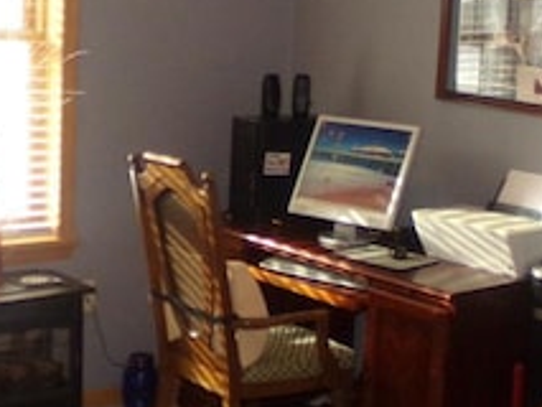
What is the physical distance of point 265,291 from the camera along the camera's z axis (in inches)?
158

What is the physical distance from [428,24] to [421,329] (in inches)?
48.2

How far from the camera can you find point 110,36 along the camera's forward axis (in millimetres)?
4006

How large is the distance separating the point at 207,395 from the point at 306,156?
909 millimetres

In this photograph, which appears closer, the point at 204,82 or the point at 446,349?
the point at 446,349

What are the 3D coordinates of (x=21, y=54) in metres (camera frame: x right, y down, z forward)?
(-0.83, -0.50, 3.87)

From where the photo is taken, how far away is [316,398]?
3.77 metres

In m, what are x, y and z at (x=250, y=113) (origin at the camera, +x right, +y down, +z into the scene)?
(-0.08, -0.34, 4.40)

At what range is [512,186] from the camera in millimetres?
3654

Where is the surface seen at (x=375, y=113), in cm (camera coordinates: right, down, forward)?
(38, -33, 419)

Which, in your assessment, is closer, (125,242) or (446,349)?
(446,349)

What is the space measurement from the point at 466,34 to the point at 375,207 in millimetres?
659

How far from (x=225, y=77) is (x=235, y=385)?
1.48 m

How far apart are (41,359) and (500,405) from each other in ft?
4.83

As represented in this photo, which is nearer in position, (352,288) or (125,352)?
(352,288)

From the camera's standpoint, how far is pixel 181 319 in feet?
11.3

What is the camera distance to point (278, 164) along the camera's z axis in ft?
13.2

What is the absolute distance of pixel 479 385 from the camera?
3264 millimetres

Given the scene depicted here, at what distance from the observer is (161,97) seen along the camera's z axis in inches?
165

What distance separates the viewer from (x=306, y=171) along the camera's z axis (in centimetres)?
395

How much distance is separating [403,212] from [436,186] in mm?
169
